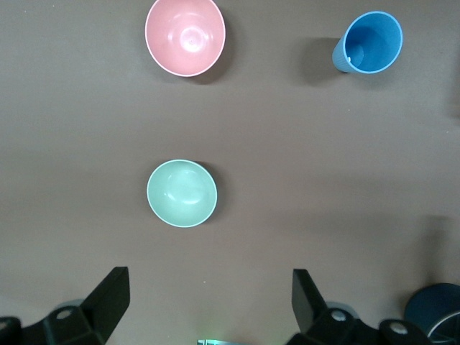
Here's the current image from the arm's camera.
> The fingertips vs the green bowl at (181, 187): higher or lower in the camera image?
lower
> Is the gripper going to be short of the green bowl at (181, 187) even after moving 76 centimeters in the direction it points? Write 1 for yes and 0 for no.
0
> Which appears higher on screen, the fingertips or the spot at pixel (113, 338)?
the fingertips
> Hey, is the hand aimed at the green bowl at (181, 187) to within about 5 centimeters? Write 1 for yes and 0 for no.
0
